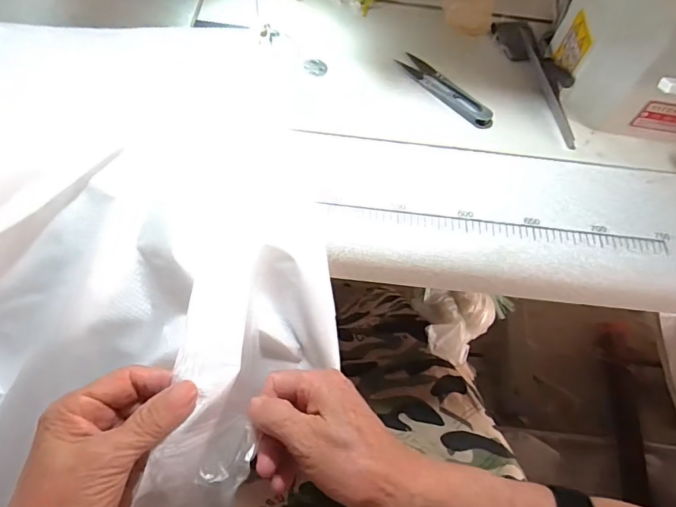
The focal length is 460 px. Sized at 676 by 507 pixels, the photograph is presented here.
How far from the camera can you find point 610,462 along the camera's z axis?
0.841m

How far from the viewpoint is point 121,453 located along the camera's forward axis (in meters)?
0.226

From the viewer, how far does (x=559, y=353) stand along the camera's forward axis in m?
1.017

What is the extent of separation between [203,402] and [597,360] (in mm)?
930

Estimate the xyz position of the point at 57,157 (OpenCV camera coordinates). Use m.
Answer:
(-0.175, -0.060, 0.287)

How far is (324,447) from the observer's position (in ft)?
0.843

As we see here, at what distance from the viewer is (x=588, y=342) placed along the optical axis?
0.982 meters

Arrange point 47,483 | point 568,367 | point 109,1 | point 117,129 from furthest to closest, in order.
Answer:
point 568,367
point 109,1
point 117,129
point 47,483

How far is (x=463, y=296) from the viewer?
1.634 ft

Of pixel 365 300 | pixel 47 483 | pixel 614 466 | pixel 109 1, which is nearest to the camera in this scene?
pixel 47 483

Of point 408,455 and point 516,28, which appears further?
point 516,28

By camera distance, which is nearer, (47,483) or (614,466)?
(47,483)

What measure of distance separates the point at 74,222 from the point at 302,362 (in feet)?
0.598

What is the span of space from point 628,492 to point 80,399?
0.921 meters

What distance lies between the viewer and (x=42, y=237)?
0.304 meters

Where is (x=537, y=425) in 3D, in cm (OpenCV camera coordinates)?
(38.7, 33.4, 89.4)

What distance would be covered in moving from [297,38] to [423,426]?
374mm

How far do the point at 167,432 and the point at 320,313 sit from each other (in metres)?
0.124

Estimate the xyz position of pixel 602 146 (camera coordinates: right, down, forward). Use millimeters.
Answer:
(215, -87, 374)

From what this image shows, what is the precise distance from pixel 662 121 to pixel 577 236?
13.1 centimetres

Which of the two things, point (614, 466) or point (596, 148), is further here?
point (614, 466)

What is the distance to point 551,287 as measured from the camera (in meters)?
0.331

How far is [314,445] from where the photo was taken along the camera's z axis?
0.850ft
